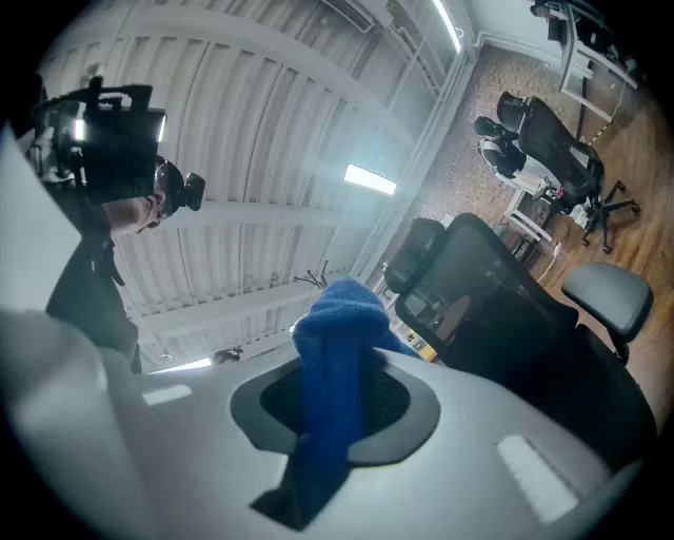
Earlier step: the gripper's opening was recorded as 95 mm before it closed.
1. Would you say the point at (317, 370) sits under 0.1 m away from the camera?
Yes.
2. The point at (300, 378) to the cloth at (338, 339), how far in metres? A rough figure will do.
Roughly 0.03 m.
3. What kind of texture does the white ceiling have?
Ridged, corrugated panels
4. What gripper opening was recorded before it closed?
95 mm
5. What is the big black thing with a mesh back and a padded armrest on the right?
An office chair
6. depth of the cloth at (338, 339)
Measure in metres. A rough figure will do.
Roughly 0.08 m.
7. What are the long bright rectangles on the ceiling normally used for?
Lighting the room
